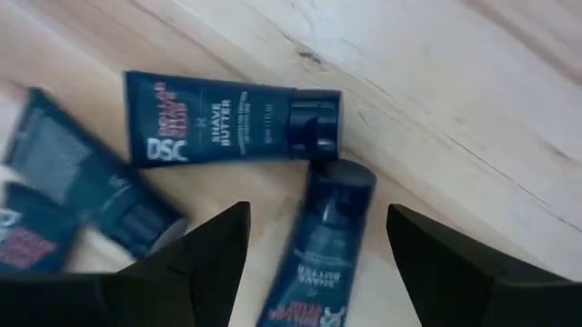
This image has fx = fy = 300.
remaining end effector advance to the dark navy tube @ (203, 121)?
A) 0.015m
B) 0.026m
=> B
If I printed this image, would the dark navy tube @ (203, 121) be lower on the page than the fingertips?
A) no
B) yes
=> A
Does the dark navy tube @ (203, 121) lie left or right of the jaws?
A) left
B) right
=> A
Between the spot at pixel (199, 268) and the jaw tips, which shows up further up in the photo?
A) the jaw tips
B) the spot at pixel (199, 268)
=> A
